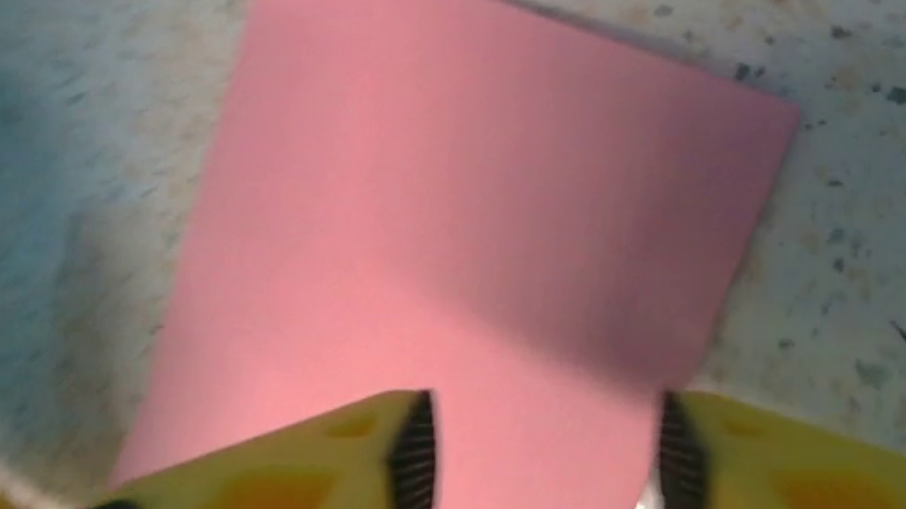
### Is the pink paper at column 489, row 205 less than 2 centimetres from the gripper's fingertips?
Nope.

